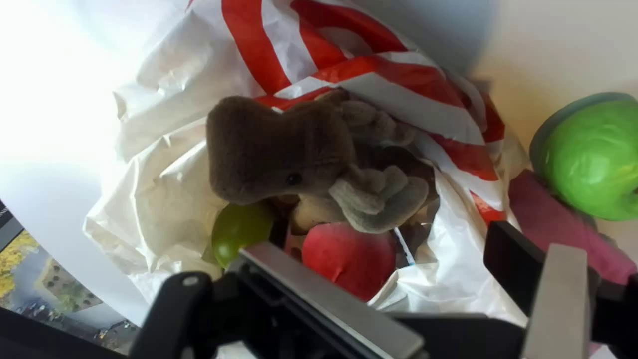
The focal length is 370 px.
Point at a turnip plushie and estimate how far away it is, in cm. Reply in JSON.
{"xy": [348, 257], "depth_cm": 27.0}
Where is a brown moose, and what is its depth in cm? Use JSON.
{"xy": [278, 149], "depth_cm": 16.9}
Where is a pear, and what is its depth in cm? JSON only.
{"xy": [239, 231], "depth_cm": 28.9}
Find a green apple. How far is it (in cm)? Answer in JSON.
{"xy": [593, 160], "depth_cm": 22.9}
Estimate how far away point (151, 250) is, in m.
0.273
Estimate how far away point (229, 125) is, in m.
0.163
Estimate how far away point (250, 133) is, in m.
0.165
